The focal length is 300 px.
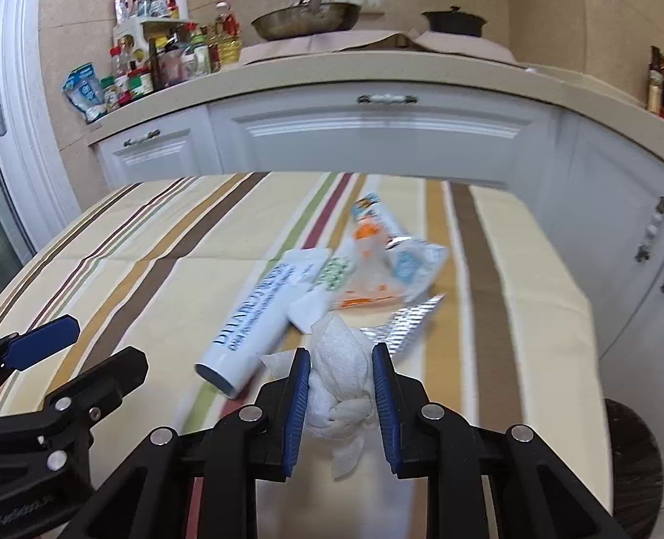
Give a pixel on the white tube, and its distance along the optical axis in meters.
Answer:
(258, 321), 0.165 meters

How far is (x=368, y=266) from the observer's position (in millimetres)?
176

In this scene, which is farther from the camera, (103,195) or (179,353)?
(103,195)

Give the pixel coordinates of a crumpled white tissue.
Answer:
(338, 374)

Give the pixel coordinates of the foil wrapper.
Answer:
[404,326]

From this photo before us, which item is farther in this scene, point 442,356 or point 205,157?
point 205,157

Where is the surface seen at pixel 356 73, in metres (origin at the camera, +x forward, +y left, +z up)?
(0.481, -0.043, 0.376)

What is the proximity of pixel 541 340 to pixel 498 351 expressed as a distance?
3.7cm

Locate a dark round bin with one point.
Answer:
[633,471]

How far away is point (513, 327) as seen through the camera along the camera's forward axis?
6.73 inches

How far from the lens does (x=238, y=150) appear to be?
0.621 meters

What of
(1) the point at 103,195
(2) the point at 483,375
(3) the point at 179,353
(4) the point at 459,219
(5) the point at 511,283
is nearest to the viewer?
(2) the point at 483,375

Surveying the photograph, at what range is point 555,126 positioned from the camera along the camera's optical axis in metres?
0.480

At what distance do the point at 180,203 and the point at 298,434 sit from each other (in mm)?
389

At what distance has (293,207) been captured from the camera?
1.067ft

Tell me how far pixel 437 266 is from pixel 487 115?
0.528 meters

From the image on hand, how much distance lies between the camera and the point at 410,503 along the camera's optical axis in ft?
0.330

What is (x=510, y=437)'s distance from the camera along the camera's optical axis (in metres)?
0.059

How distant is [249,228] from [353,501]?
26.0cm

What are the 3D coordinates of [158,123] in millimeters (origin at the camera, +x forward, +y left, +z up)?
(564, 414, 352)

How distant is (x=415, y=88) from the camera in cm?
49.6
